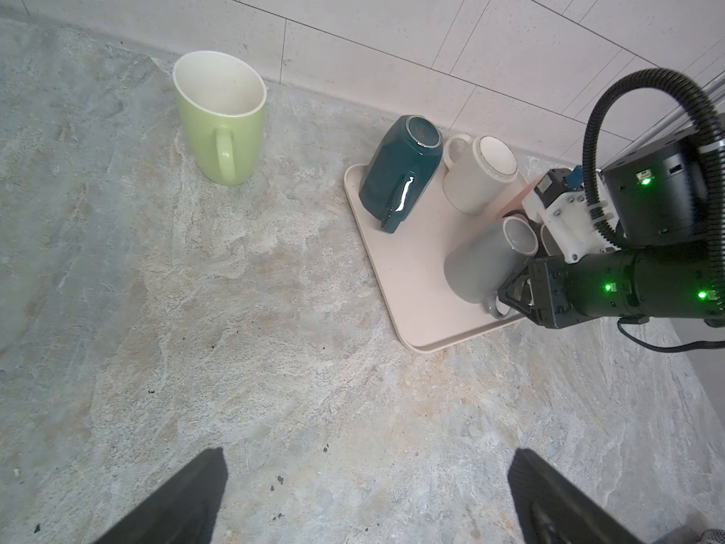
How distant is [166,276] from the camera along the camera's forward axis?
31.1 centimetres

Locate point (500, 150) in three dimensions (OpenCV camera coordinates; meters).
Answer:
(0.207, -0.169, 0.458)

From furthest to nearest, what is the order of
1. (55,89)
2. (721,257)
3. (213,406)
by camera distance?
1. (55,89)
2. (213,406)
3. (721,257)

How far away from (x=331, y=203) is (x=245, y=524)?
334 millimetres

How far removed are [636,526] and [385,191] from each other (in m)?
0.513

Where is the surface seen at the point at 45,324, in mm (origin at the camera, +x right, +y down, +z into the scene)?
(-269, 42, 263)

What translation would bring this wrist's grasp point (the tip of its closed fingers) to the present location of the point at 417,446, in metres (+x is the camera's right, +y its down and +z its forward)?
(0.057, 0.122, 0.225)

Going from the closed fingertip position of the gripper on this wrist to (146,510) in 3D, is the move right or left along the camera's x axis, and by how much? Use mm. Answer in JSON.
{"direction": "left", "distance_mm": 50}

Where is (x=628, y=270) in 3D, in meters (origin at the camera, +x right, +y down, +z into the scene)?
(0.230, -0.001, 0.256)

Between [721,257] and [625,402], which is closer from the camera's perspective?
[721,257]

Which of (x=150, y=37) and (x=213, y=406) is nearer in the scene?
(x=213, y=406)

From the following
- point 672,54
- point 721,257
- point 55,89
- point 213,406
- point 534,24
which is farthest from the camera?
point 672,54

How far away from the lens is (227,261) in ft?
1.105

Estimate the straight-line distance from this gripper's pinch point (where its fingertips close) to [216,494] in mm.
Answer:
45

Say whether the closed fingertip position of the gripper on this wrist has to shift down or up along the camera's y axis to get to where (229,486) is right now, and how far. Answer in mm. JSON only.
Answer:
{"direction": "down", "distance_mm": 117}

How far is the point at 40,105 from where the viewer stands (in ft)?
1.131

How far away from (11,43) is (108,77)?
0.307 ft

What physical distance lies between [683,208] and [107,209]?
492 millimetres

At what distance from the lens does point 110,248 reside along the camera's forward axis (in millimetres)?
305

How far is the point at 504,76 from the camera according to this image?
547 millimetres

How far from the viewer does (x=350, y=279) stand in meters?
0.376

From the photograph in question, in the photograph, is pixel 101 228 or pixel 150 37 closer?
pixel 101 228

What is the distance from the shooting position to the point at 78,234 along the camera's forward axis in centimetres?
30.1

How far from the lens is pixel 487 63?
1.727 feet

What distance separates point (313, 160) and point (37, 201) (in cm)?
29.1

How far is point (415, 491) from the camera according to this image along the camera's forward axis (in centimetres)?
29.8

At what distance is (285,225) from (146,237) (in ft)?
0.467
